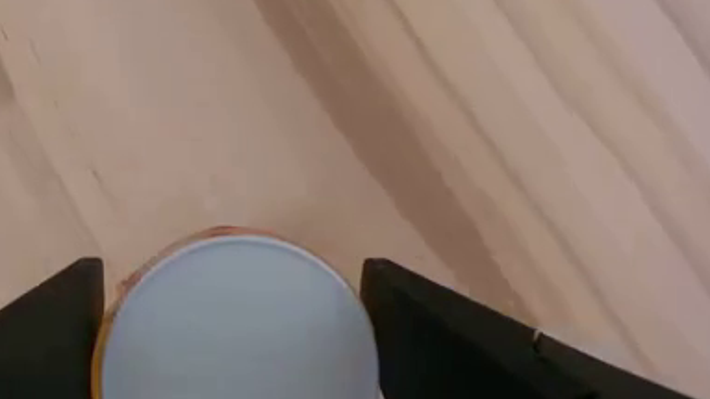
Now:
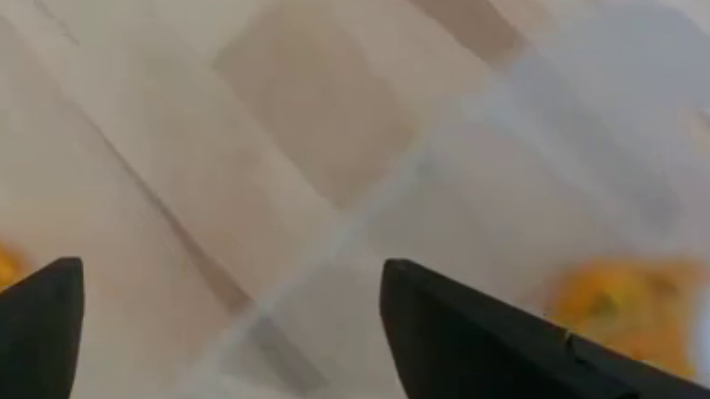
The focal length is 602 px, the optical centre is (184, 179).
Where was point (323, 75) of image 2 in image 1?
hidden
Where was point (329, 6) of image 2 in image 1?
[342, 215]
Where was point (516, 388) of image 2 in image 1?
on the gripper
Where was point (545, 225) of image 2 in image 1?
out of view
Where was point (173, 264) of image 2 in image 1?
out of view
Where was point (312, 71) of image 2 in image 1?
hidden
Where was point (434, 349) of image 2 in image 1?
on the gripper
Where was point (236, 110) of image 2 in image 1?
hidden
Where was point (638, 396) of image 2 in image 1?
on the gripper
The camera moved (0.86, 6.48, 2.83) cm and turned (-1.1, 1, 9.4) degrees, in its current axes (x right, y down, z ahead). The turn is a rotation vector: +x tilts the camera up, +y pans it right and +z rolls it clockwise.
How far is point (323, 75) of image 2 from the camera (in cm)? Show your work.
In image 1: hidden, so can't triangulate
Estimated depth ≈ 22.3 cm
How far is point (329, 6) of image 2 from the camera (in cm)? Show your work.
In image 1: (342, 215)
Lens distortion: small
Without the rotation = (342, 215) rotated by (1.1, -1, -9.4) degrees = (334, 178)
Parallax in y = 178 - 6 = 172 px
Pixels from centre = 178 - 179 = -1 px
Depth = (focal length · move down - pixels from centre · move ahead) / parallax = (602 · 6.48 - (-1) · 2.83) / 172 = (3900.96 - (-2.83)) / 172 = 3903.79 / 172 = 22.7 cm
